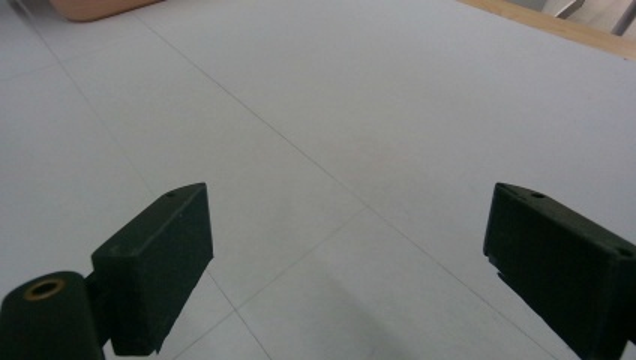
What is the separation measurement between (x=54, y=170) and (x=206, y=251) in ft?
0.628

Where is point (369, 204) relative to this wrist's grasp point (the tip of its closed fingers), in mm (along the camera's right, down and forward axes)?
(23, 6, 82)

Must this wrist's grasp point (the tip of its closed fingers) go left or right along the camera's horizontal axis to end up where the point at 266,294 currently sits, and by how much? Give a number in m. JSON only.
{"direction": "left", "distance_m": 0.034}

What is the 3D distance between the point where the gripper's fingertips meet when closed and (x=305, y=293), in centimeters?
6.9

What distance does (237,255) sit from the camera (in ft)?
0.570

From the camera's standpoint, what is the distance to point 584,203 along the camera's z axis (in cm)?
19.2

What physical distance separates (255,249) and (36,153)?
0.178 meters

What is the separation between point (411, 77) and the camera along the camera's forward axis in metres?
0.280

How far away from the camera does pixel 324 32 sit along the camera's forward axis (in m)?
0.334

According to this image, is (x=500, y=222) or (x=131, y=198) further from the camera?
(x=131, y=198)

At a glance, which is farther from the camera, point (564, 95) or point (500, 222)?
point (564, 95)

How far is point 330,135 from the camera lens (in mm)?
234

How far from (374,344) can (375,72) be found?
0.724 feet

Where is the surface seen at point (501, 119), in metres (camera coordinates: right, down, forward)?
(0.139, -0.046, 0.243)

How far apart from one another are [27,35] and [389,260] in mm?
415

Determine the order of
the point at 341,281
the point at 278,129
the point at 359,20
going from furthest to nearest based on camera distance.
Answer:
the point at 359,20 → the point at 278,129 → the point at 341,281

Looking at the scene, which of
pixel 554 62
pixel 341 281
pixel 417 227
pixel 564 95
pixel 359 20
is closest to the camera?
pixel 341 281

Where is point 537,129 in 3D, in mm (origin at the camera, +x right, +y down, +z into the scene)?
(161, -37, 235)

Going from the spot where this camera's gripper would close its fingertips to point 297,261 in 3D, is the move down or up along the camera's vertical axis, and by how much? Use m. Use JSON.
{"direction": "down", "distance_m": 0.034}

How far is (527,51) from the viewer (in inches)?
12.04

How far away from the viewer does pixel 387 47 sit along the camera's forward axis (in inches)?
12.33

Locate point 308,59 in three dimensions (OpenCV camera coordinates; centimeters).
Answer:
(-0.8, -11.2, 30.2)

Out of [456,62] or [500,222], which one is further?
[456,62]

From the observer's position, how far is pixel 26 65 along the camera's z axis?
0.296 meters

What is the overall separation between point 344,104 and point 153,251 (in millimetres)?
213

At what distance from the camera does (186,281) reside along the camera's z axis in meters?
0.080

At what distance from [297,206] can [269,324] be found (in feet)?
0.225
